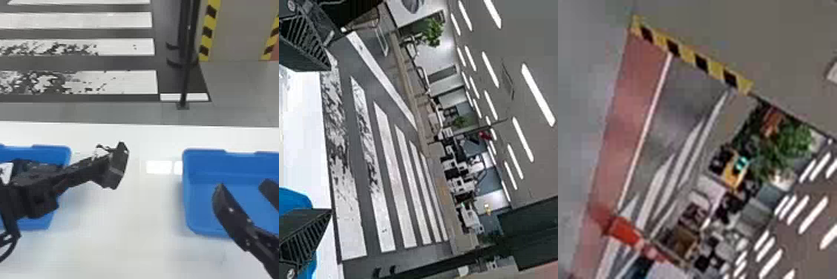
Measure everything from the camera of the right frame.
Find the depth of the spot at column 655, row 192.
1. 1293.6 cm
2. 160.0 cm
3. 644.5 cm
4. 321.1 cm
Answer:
3
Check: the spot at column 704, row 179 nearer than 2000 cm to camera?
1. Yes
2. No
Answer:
1
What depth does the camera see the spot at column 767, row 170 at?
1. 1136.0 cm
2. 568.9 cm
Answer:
1
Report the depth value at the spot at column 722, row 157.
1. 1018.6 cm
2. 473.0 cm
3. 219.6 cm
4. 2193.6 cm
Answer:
1
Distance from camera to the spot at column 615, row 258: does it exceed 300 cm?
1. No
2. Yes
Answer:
2
